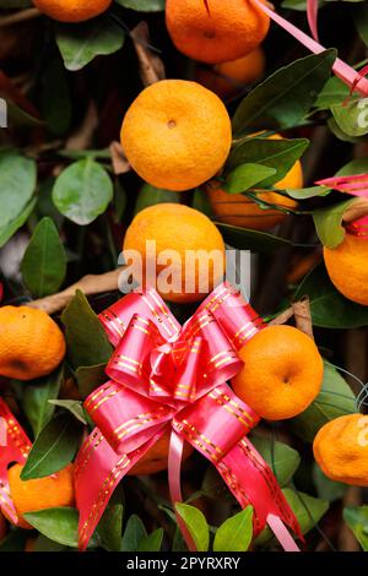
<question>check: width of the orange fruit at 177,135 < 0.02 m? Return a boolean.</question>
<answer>False</answer>
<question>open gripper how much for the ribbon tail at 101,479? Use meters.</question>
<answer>0.021 m.</answer>
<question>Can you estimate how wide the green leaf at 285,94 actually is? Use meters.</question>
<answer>0.026 m.</answer>
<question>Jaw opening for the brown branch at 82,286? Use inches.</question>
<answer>0.3 in.</answer>
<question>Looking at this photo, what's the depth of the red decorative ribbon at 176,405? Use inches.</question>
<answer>23.3 in.</answer>
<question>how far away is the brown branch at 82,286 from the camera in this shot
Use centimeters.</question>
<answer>63.1 cm.</answer>
